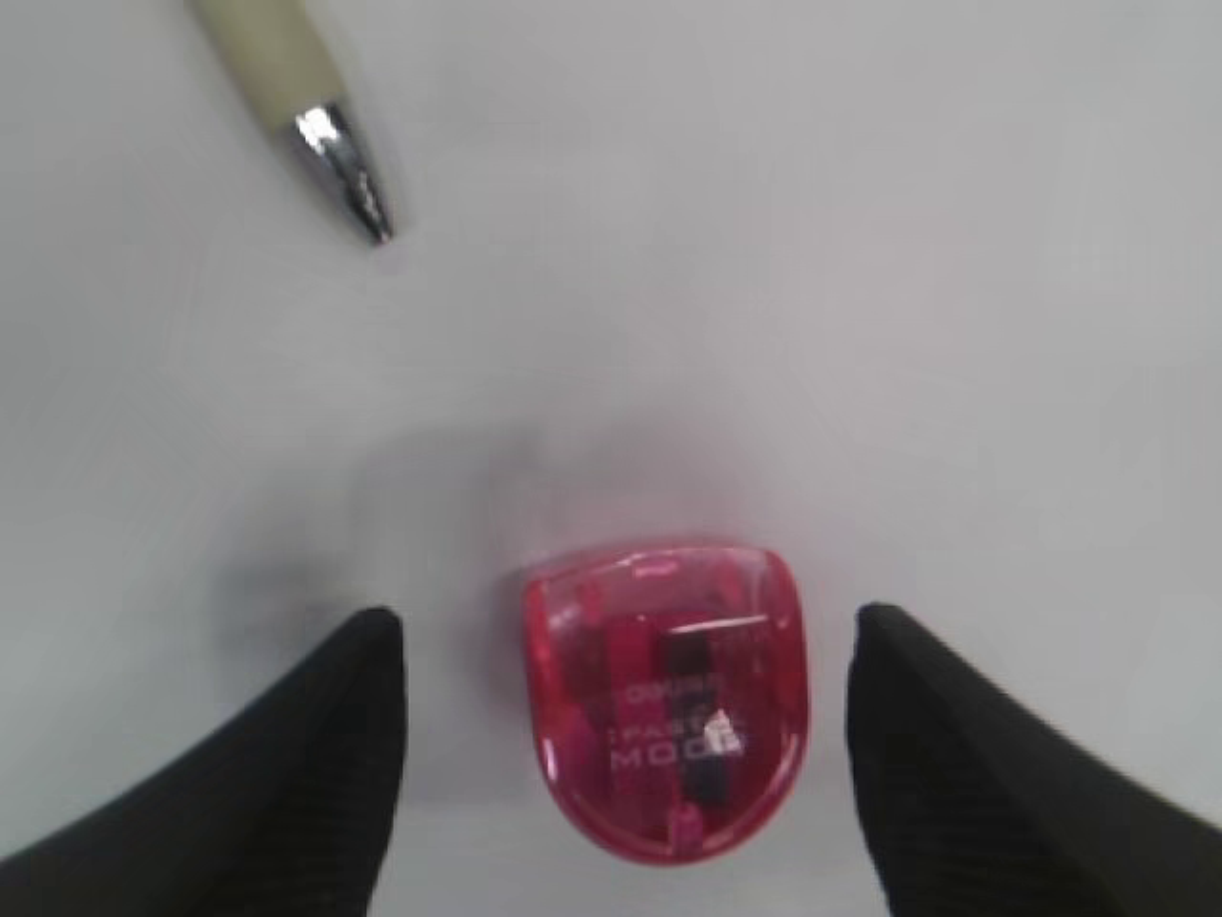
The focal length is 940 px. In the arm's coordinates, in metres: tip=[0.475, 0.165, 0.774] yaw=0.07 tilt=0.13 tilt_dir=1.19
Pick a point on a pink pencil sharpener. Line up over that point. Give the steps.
Pink pencil sharpener: pixel (663, 650)
Where the gripper would land: (629, 674)
Offset right in the picture ≈ 0.004 m
Offset up in the picture ≈ 0.006 m
Picture right, in the arm's axes = (cos(yaw), sin(yaw)) = (cos(0.07), sin(0.07)) = (0.998, 0.070)
Picture up, in the arm's axes = (-sin(yaw), cos(yaw)) = (-0.070, 0.998)
Move = offset right * picture right + offset up * picture up = 0.004 * (0.998, 0.070) + 0.006 * (-0.070, 0.998) = (0.004, 0.006) m
Target = tip + move = (0.475, 0.165) + (0.004, 0.006) = (0.479, 0.171) m
Distance to move = sqrt(0.004^2 + 0.006^2) = 0.007 m
Lined up before the move (within 0.02 m)? 0.007 < 0.02, so yes
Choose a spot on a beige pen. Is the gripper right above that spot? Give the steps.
Beige pen: pixel (270, 42)
Where the gripper would land: (629, 674)
Offset right in the picture ≈ -0.040 m
Offset up in the picture ≈ 0.076 m
Picture right, in the arm's axes = (cos(yaw), sin(yaw)) = (cos(0.07), sin(0.07)) = (0.998, 0.070)
Picture up, in the arm's axes = (-sin(yaw), cos(yaw)) = (-0.070, 0.998)
Move = offset right * picture right + offset up * picture up = -0.040 * (0.998, 0.070) + 0.076 * (-0.070, 0.998) = (-0.045, 0.073) m
Target = tip + move = (0.475, 0.165) + (-0.045, 0.073) = (0.430, 0.238) m
Distance to move = sqrt((-0.045)^2 + 0.073^2) = 0.086 m
Lined up (within 0.02 m)? 0.086 >= 0.02, so no
